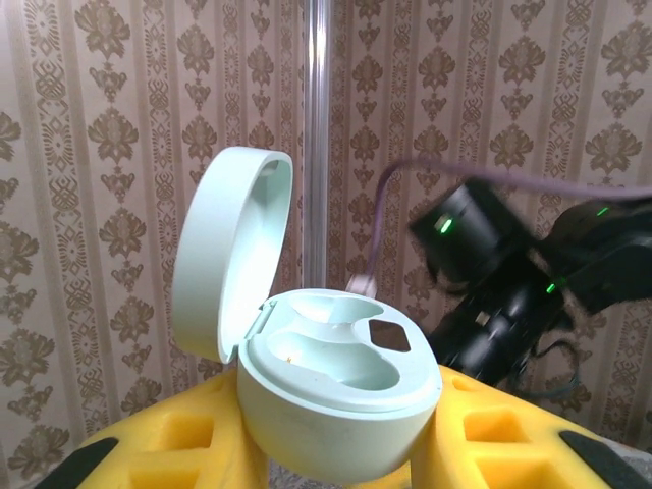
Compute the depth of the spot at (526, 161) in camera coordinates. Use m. 0.651 m.
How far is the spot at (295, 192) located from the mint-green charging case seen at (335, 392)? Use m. 0.821 m.
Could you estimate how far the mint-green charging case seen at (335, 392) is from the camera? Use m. 0.061 m.
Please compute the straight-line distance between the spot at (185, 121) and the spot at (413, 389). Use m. 0.649 m.
